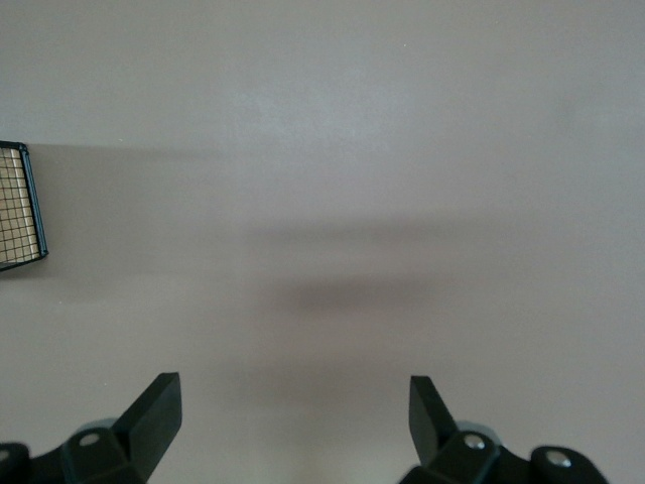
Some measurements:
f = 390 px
* **the spot at pixel (239,31)/the spot at pixel (40,449) farther from lens:** The spot at pixel (40,449)
* **the spot at pixel (435,25) camera distance:** 0.48 m
* **spatial distance the spot at pixel (239,31) to the spot at pixel (160,193):** 0.23 m
* **the spot at pixel (36,191) to the spot at pixel (427,59) straight line:** 0.55 m
* **depth of the spot at pixel (36,191):** 0.53 m
